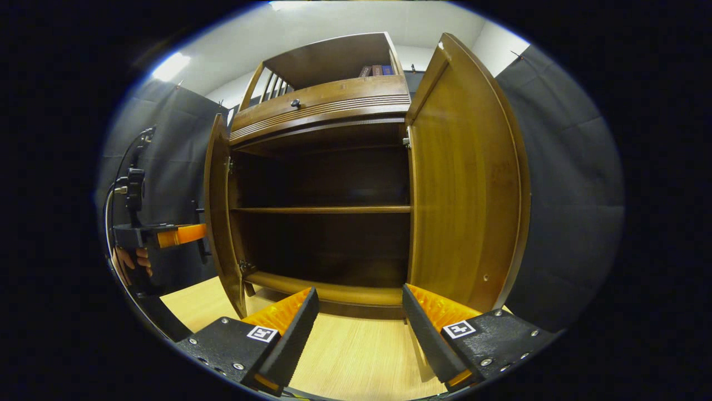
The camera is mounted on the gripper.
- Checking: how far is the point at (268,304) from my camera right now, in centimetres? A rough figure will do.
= 52
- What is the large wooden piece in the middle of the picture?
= It is a brown wooden cabinet.
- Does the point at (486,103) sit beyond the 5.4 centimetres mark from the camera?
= Yep.
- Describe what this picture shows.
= A fisheye view shows a brown wooden cabinet with its doors open and its shelves empty, standing on a light wood surface, with black and orange gripper jaws in front of it.
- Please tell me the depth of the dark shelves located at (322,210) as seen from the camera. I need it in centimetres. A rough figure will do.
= 41
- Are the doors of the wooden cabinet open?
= Yes, they are open.
